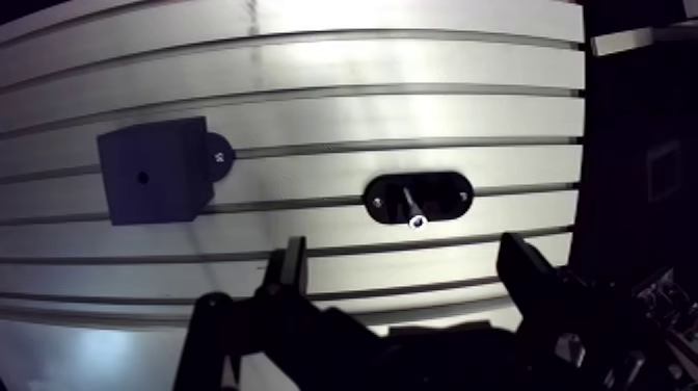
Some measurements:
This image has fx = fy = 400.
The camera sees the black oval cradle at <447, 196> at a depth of 34.3 cm.
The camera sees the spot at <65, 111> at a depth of 32.5 cm.
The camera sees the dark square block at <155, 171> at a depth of 27.9 cm.
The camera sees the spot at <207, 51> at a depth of 32.2 cm.
